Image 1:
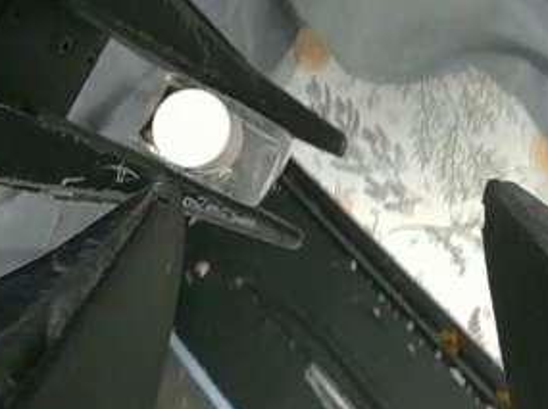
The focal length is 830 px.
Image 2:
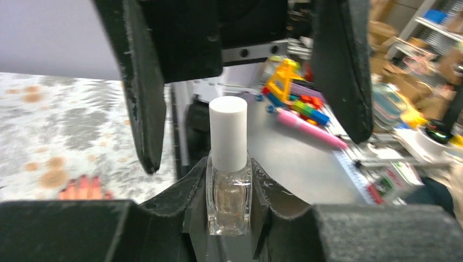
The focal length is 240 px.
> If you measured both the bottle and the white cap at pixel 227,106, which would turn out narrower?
the white cap
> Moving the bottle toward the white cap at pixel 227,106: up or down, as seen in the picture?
up
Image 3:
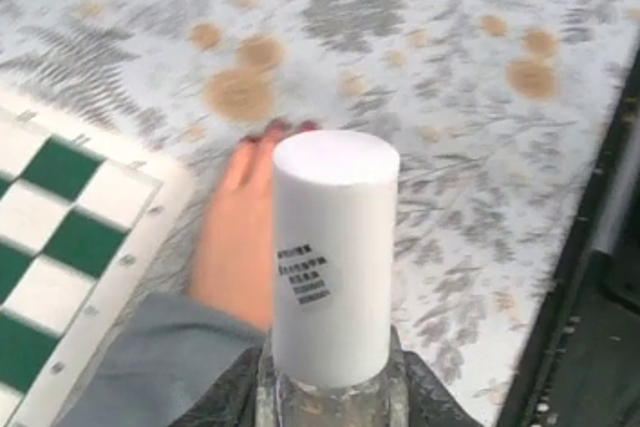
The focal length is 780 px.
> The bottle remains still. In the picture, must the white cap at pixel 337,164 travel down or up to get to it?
down
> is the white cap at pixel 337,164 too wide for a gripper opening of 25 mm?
no
